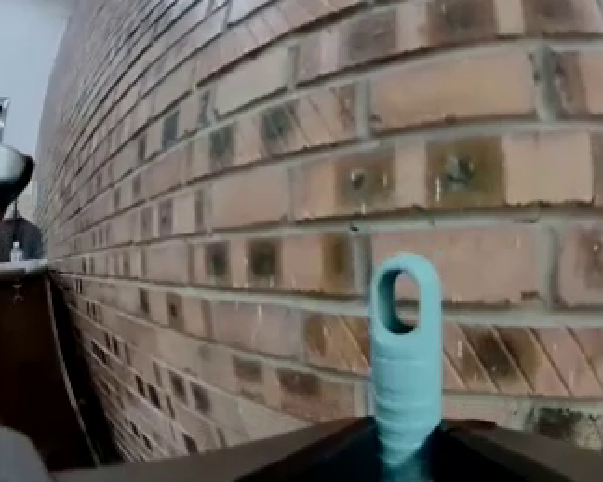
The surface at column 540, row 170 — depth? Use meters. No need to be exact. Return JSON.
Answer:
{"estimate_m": 0.12}
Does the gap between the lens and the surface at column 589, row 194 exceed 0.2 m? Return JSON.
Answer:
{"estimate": false}
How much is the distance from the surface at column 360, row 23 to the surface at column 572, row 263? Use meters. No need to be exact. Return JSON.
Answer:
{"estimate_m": 0.24}
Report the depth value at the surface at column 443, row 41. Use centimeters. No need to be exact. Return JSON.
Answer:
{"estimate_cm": 16}
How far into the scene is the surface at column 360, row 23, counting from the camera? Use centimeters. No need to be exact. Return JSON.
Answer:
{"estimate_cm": 21}
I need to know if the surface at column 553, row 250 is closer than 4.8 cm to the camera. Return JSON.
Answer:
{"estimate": false}
